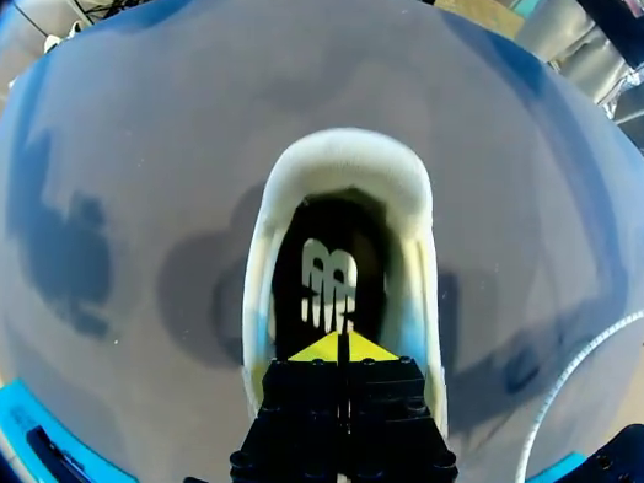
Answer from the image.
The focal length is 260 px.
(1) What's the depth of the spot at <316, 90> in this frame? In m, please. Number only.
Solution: 0.176
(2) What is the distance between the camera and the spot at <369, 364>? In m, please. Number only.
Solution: 0.081
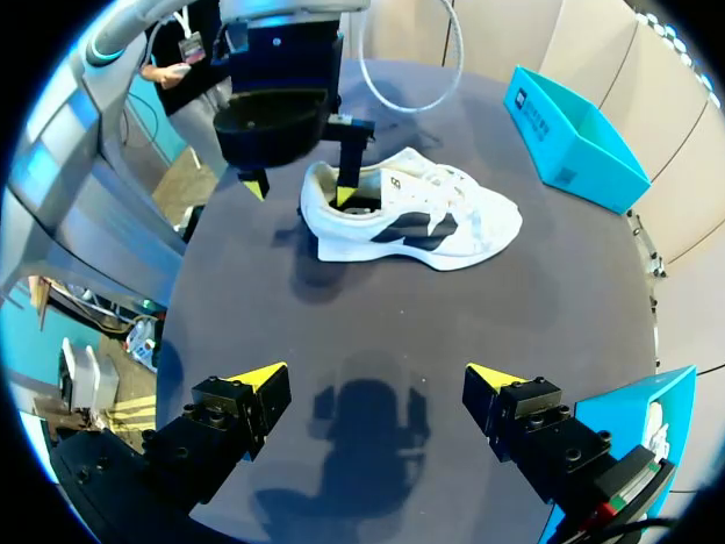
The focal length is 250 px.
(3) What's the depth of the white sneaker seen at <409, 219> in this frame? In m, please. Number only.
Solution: 0.251
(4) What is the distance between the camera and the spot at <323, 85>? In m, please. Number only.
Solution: 0.116
